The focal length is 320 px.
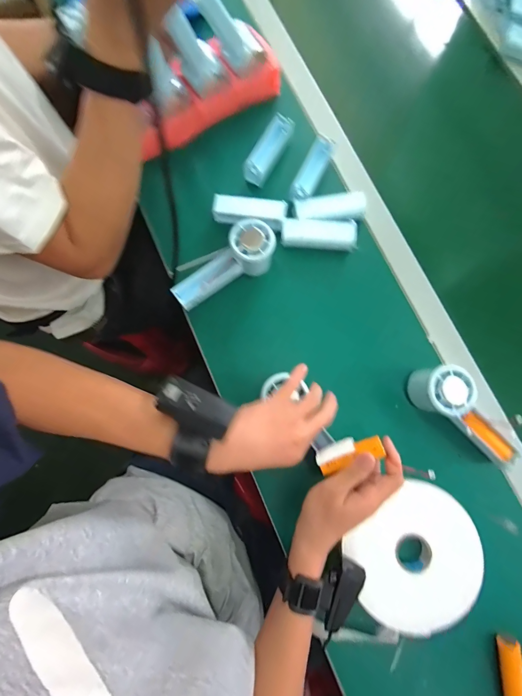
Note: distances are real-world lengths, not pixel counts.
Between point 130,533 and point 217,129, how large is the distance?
602 millimetres

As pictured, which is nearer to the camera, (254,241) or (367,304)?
(254,241)

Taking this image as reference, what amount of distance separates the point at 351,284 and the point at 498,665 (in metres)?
0.513

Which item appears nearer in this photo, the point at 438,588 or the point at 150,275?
the point at 438,588

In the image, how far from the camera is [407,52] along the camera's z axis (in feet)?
6.427

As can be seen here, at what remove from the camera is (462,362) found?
1.522ft

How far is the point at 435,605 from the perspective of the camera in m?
0.374

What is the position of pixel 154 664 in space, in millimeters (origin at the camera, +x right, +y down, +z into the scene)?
(-84, 252, 258)

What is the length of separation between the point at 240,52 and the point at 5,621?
658 mm

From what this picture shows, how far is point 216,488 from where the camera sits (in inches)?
20.81

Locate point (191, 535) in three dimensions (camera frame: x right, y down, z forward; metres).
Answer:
(-0.087, 0.235, 0.406)

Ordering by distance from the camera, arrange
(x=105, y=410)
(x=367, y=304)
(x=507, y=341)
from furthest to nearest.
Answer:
(x=507, y=341) > (x=367, y=304) > (x=105, y=410)

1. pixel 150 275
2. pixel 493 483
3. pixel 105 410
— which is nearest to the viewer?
pixel 105 410

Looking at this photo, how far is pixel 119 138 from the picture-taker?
32.7 cm

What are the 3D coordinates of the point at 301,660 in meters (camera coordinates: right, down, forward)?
(0.041, 0.318, 0.329)

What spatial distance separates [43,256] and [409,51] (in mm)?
2608

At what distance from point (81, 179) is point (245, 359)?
345 millimetres

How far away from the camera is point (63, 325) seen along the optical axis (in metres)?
0.582

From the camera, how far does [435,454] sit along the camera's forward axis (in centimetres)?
45.9

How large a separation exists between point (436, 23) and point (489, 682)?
108.94 inches

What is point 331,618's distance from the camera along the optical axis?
0.347 metres

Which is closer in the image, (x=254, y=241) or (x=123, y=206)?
(x=123, y=206)

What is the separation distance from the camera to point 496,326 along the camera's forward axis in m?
1.151
